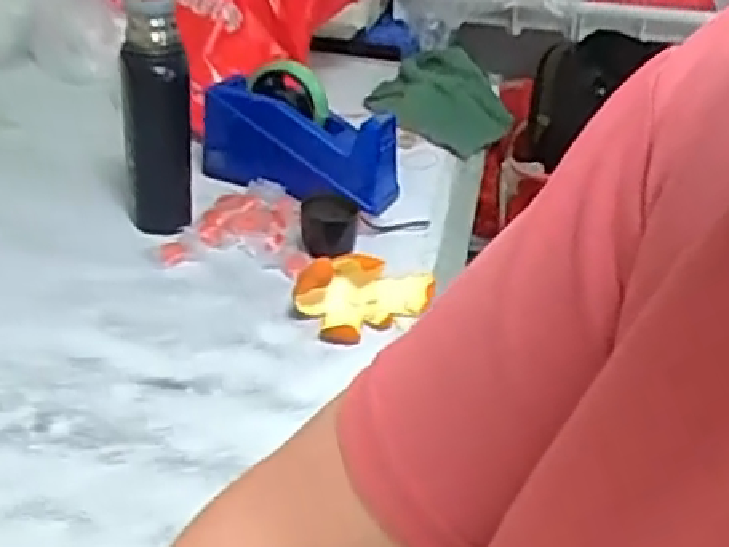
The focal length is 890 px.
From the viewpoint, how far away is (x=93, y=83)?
1.133 meters

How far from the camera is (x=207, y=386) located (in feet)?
2.103

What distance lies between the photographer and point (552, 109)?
1.113 m

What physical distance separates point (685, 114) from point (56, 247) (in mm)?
676

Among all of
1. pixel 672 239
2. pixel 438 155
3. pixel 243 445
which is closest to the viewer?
pixel 672 239

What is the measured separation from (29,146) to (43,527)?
1.869ft

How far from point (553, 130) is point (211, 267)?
1.791ft

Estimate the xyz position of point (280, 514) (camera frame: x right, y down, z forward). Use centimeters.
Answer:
(-2.7, 7.8, 28.8)

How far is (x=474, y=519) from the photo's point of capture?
0.253 metres

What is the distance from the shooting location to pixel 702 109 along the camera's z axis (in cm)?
22.0

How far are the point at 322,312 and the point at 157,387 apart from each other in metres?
0.152

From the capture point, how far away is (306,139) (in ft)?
2.862

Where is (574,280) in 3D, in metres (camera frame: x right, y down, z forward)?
(0.055, 0.002, 0.233)

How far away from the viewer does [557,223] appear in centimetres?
24.4

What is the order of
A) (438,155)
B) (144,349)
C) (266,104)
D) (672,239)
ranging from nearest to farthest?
(672,239) → (144,349) → (266,104) → (438,155)

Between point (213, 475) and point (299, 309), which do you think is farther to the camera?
point (299, 309)

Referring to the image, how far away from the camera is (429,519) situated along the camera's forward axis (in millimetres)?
258

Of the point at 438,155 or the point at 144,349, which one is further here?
the point at 438,155

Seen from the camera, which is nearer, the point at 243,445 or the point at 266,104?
the point at 243,445

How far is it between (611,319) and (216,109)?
71.4cm

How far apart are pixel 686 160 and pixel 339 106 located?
1097 mm

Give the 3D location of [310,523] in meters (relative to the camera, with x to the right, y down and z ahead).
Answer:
(-0.017, 0.080, 0.284)

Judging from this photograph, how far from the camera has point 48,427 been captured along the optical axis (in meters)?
0.589
